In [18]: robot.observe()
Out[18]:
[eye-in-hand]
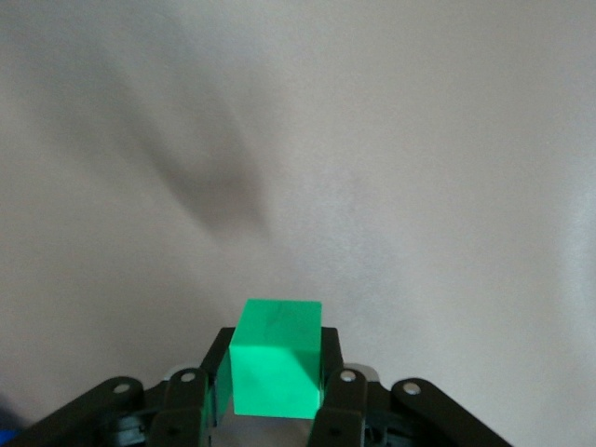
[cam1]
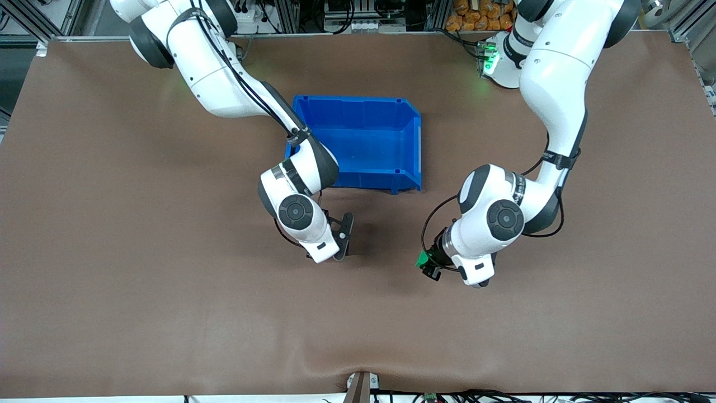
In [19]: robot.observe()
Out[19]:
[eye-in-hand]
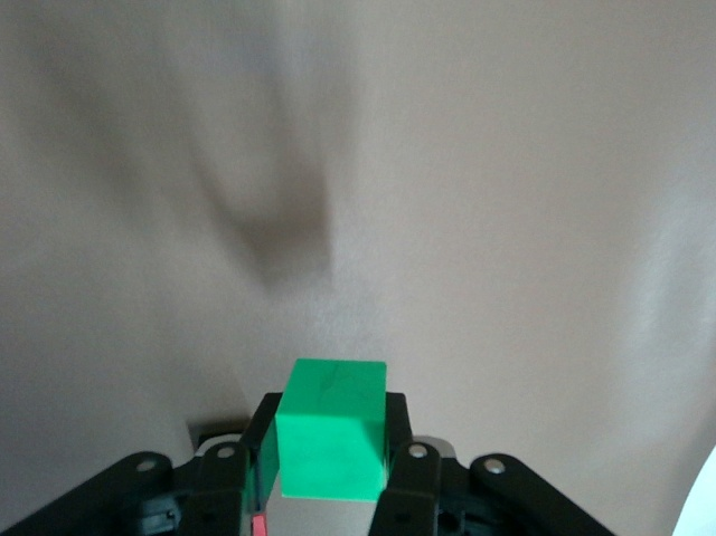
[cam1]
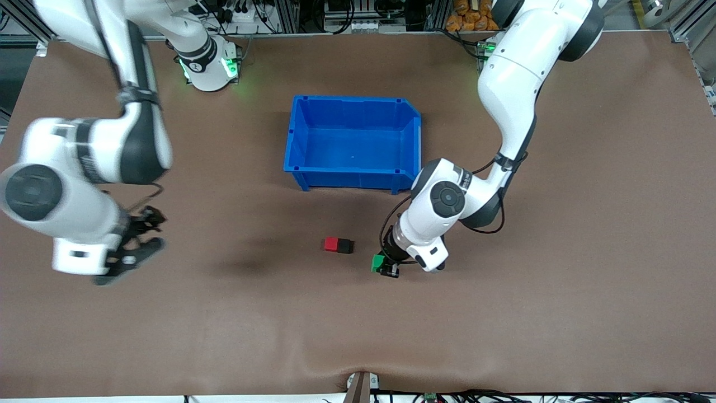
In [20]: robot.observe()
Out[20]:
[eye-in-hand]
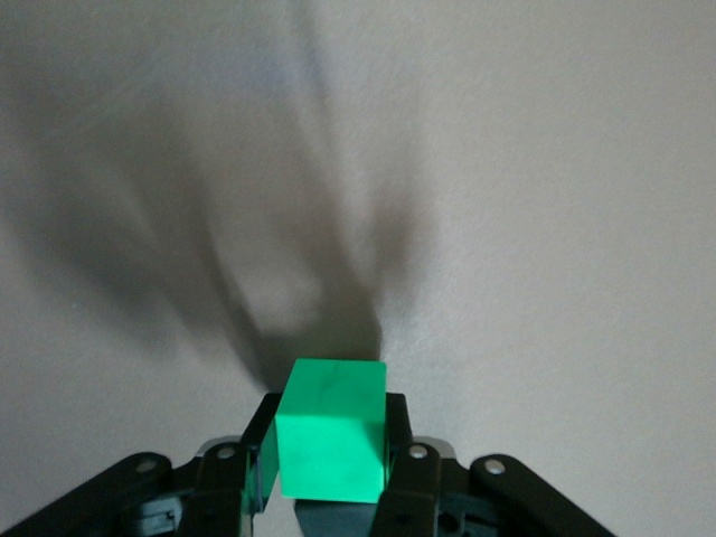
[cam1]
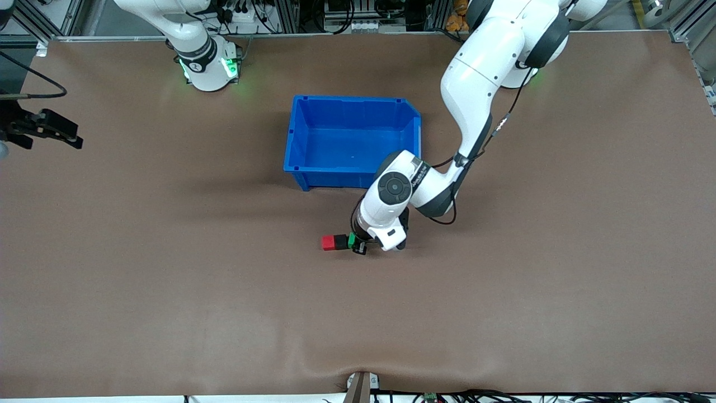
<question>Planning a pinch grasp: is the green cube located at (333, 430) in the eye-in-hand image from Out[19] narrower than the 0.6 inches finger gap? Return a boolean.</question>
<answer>False</answer>
